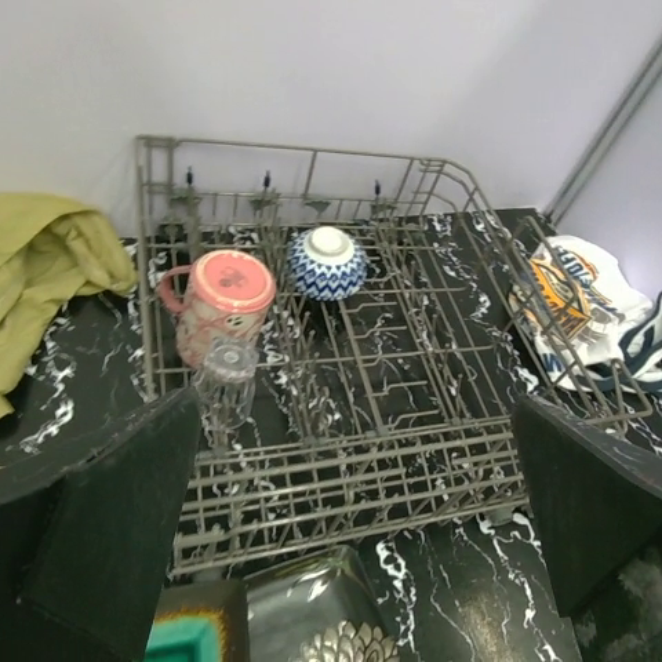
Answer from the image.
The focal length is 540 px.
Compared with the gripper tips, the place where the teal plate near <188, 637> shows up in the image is lower.
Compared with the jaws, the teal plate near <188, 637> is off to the left.
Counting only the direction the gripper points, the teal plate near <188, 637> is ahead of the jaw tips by 0.014 metres.
